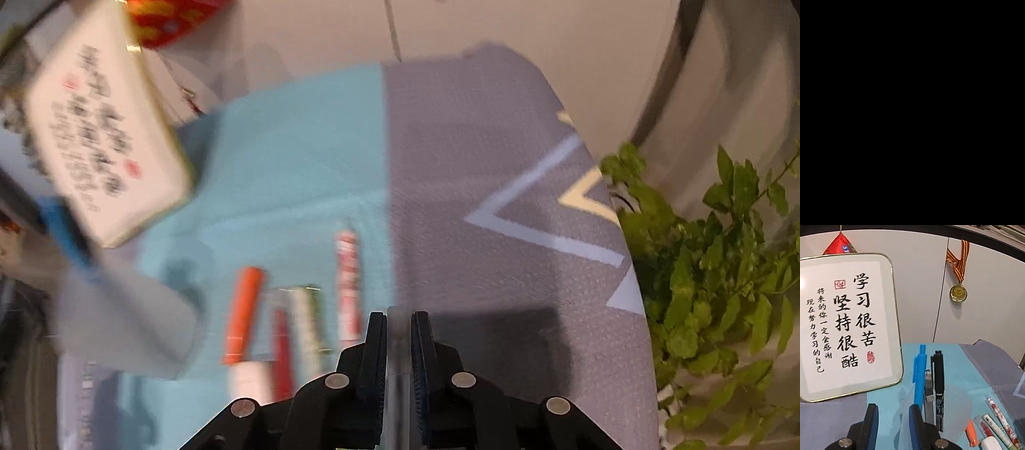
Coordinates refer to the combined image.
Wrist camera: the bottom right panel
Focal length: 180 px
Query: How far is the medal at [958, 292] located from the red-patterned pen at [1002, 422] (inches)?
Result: 18.2
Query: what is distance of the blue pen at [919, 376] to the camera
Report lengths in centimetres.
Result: 18.0
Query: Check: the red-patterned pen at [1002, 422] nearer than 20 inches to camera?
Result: Yes.
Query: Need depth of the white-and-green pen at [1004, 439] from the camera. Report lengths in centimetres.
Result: 21.8
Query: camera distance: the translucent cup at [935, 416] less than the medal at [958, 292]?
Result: Yes.
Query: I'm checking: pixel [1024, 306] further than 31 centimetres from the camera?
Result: Yes.
